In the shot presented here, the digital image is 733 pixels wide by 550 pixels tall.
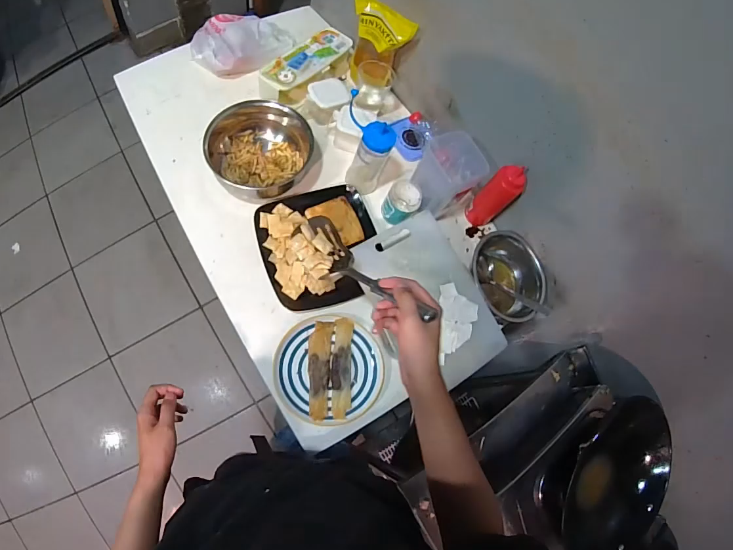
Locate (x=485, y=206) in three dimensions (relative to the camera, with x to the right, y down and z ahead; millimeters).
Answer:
(254, -140, 817)

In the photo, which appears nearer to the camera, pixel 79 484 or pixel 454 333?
pixel 454 333

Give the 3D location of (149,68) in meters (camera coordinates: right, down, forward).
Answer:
(-0.499, -0.506, 0.779)

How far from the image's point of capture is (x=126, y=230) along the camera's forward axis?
1.376 m

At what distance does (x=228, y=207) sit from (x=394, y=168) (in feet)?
1.212

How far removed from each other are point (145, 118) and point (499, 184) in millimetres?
774

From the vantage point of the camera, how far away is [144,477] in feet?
1.307

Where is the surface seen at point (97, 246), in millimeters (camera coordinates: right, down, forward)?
(-1032, -107, 1316)

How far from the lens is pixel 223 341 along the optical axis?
1.376 m

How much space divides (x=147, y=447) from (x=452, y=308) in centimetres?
52.9

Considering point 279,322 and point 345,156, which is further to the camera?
point 345,156

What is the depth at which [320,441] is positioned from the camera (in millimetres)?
682

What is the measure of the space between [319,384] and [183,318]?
0.861 meters

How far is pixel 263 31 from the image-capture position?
83.3 centimetres

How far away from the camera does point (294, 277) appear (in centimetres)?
73.2

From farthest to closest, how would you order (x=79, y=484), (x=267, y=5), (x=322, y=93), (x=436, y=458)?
(x=267, y=5) → (x=79, y=484) → (x=322, y=93) → (x=436, y=458)

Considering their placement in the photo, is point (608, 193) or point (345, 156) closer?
point (608, 193)

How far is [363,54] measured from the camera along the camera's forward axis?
0.825m

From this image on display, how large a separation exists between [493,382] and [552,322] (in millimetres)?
332

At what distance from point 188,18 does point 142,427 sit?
186.2cm

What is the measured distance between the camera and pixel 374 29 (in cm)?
74.8

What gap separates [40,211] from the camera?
4.215ft

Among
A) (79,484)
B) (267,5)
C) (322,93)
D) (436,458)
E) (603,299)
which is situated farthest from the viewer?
(267,5)
